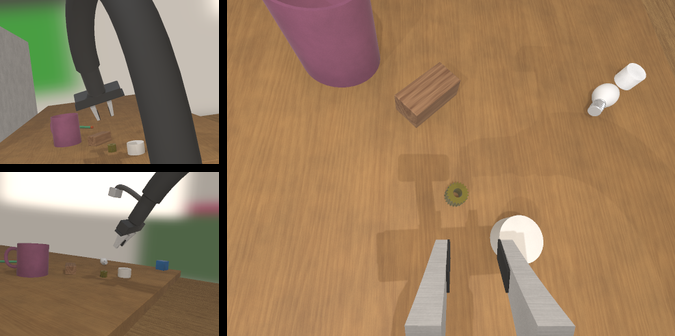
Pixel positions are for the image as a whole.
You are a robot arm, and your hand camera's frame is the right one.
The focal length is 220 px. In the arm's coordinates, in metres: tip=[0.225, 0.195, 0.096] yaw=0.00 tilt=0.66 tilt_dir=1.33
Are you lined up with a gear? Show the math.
Gear: at (459, 191)
Where the gripper would land, going straight down: (447, 245)
Gap right in the picture ≈ 0.011 m
Gap up in the picture ≈ 0.055 m
Picture right, in the arm's axes = (cos(yaw), sin(yaw)) = (cos(0.00), sin(0.00)) = (1.000, 0.000)
Picture up, in the arm's axes = (-sin(yaw), cos(yaw)) = (0.000, 1.000)
Move = gap right * picture right + gap up * picture up = 0.011 * (1.000, 0.000) + 0.055 * (0.000, 1.000) = (0.011, 0.055) m
Target = tip + move = (0.225, 0.195) + (0.011, 0.055) = (0.236, 0.250) m
Distance to move = sqrt(0.011^2 + 0.055^2) = 0.056 m
Lined up (within 0.02 m)? 0.056 >= 0.02, so no
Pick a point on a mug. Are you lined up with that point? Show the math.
Mug: at (330, 38)
Where the gripper would land, going straight down: (447, 245)
Gap right in the picture ≈ -0.120 m
Gap up in the picture ≈ 0.182 m
Picture right, in the arm's axes = (cos(yaw), sin(yaw)) = (cos(0.00), sin(0.00)) = (1.000, 0.000)
Picture up, in the arm's axes = (-sin(yaw), cos(yaw)) = (0.000, 1.000)
Move = gap right * picture right + gap up * picture up = -0.120 * (1.000, 0.000) + 0.182 * (0.000, 1.000) = (-0.120, 0.182) m
Target = tip + move = (0.225, 0.195) + (-0.120, 0.182) = (0.105, 0.377) m
Distance to move = sqrt((-0.120)^2 + 0.182^2) = 0.218 m
Lined up (within 0.02 m)? 0.218 >= 0.02, so no
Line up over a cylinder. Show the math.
Cylinder: at (520, 235)
Where the gripper would land, going straight down: (447, 245)
Gap right in the picture ≈ 0.068 m
Gap up in the picture ≈ 0.010 m
Picture right, in the arm's axes = (cos(yaw), sin(yaw)) = (cos(0.00), sin(0.00)) = (1.000, 0.000)
Picture up, in the arm's axes = (-sin(yaw), cos(yaw)) = (0.000, 1.000)
Move = gap right * picture right + gap up * picture up = 0.068 * (1.000, 0.000) + 0.010 * (0.000, 1.000) = (0.068, 0.010) m
Target = tip + move = (0.225, 0.195) + (0.068, 0.010) = (0.293, 0.205) m
Distance to move = sqrt(0.068^2 + 0.010^2) = 0.069 m
Lined up already (within 0.02 m)? 0.069 >= 0.02, so no
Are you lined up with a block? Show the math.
Block: at (426, 94)
Where the gripper would land, going straight down: (447, 245)
Gap right in the picture ≈ -0.028 m
Gap up in the picture ≈ 0.160 m
Picture right, in the arm's axes = (cos(yaw), sin(yaw)) = (cos(0.00), sin(0.00)) = (1.000, 0.000)
Picture up, in the arm's axes = (-sin(yaw), cos(yaw)) = (0.000, 1.000)
Move = gap right * picture right + gap up * picture up = -0.028 * (1.000, 0.000) + 0.160 * (0.000, 1.000) = (-0.028, 0.160) m
Target = tip + move = (0.225, 0.195) + (-0.028, 0.160) = (0.197, 0.355) m
Distance to move = sqrt((-0.028)^2 + 0.160^2) = 0.162 m
Lined up (within 0.02 m)? 0.162 >= 0.02, so no
